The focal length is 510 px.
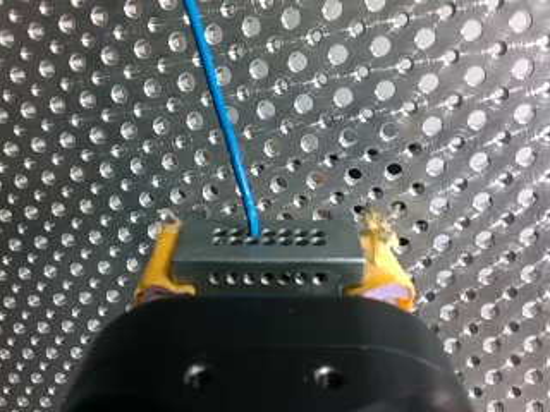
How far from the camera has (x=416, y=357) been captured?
77 mm

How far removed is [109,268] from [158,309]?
0.836 ft

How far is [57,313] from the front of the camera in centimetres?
34.1

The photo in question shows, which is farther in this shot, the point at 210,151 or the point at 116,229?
the point at 116,229

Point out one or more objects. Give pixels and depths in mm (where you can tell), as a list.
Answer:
- blue cable (226, 129)
- grey connector (248, 268): 114 mm

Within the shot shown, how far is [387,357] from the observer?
0.076 metres

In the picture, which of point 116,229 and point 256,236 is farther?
point 116,229

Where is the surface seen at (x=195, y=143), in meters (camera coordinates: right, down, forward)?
(-0.044, -0.034, 0.281)

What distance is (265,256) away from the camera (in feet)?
0.374

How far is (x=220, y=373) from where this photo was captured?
7.3cm

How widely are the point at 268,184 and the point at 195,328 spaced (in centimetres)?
20.0

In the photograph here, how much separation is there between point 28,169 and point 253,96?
0.150 m

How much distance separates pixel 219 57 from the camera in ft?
0.865

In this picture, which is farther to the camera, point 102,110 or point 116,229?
point 116,229

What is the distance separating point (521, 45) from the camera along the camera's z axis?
231 mm

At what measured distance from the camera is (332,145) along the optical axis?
264 mm

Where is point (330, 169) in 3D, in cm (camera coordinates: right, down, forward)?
(2.9, -1.9, 26.8)

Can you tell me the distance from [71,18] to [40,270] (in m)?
0.160
